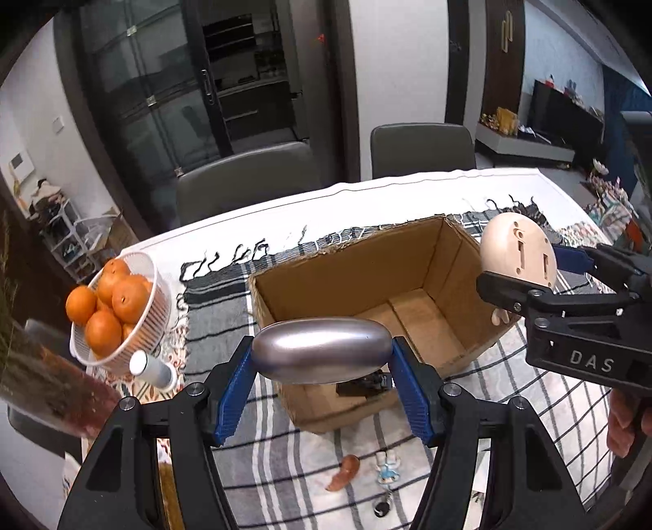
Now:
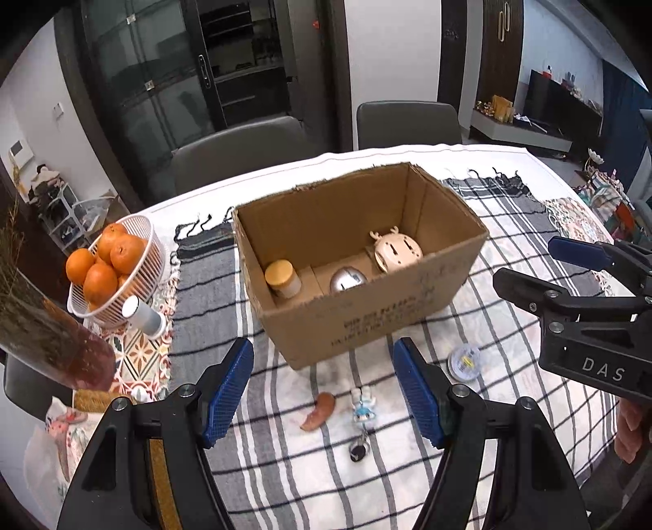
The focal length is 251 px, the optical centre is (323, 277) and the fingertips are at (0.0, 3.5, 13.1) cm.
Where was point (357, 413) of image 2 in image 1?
[382, 476]
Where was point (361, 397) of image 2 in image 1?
[386, 460]
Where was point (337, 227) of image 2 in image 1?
[361, 284]
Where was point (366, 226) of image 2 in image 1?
[391, 279]
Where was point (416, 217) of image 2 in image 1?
[445, 270]
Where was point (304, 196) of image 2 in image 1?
[329, 259]
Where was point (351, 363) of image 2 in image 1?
[376, 426]
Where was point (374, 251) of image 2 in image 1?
[399, 305]
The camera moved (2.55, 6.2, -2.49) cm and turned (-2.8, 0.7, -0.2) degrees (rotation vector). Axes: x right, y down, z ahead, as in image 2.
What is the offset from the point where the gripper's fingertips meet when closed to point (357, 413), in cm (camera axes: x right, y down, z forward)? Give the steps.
Match in image 1: (382, 476)
Lens distortion: too large to triangulate
Depth by eye ~ 24.3 cm
Right of the camera ~ 3.7 cm
Down from the camera ~ 14.8 cm
Offset = (right, down, depth) - fingertips = (3.7, 14.8, 24.3) - (0.0, 3.5, 13.1) = (3.7, 11.3, 11.2) cm
If I closed now, would that point be between the fingertips? no
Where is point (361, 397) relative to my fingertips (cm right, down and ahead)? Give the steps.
Match in image 1: (386, 460)
Lens distortion: too large to triangulate
Depth by eye ~ 25.7 cm
Right of the camera ~ 4.3 cm
Down from the camera ~ 13.5 cm
Offset = (right, down, depth) - fingertips = (4.3, 13.5, 25.7) - (0.0, 3.5, 13.1) = (4.3, 10.0, 12.6) cm
If I closed now, would that point be between the fingertips? no
